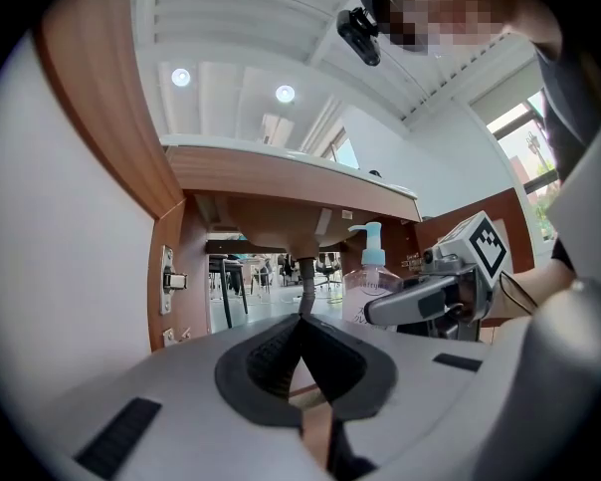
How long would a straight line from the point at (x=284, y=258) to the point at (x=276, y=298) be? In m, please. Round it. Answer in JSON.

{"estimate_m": 3.7}

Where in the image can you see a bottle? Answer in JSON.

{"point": [372, 277]}

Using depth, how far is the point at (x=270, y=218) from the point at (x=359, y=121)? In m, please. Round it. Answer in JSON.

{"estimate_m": 4.1}

